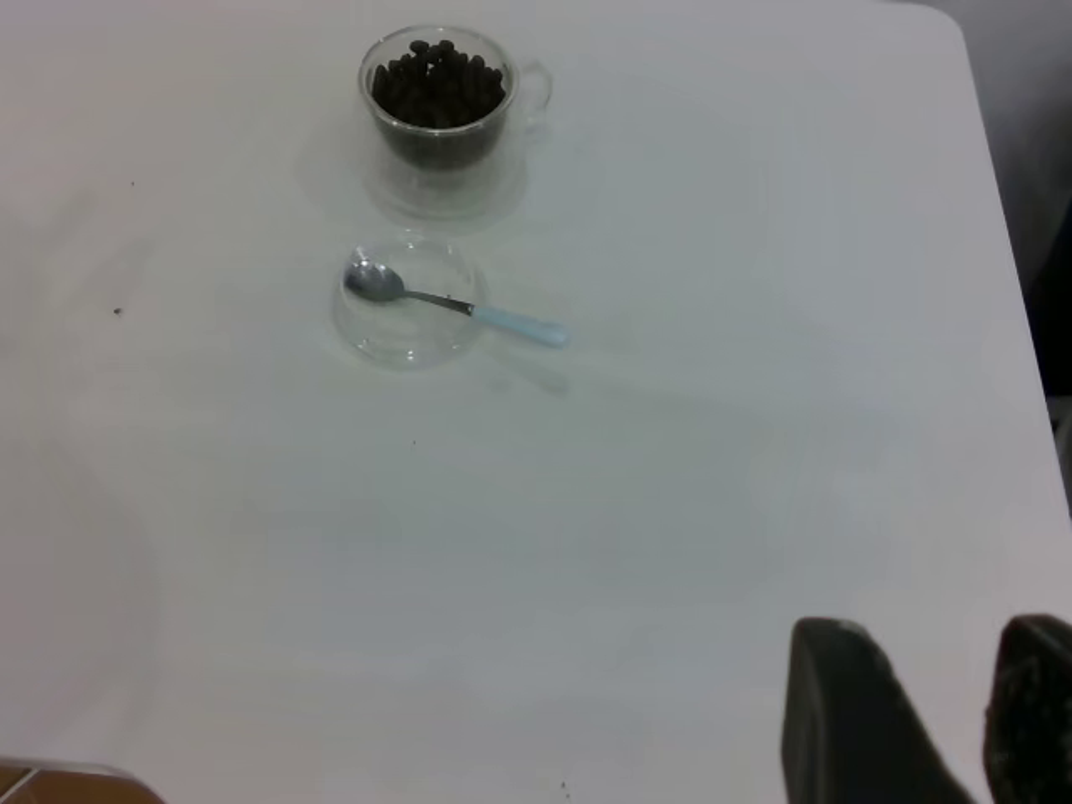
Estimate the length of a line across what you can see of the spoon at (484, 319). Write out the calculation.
Physical size: about 13.0 cm
Edges: (345, 271), (562, 346)
Size in the image = sqrt((562 - 345)^2 + (346 - 271)^2) = 230 px
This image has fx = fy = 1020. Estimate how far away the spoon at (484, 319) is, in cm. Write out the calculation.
Distance = focal length * physical size / size in the image = 1020 * 13.0 / 230 = 57.7 cm
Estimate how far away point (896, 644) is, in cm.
47.9
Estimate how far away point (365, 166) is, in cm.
62.8
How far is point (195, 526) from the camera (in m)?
0.498
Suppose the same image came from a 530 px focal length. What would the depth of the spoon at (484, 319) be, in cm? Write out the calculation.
Distance = focal length * physical size / size in the image = 530 * 13.0 / 230 = 30.0 cm
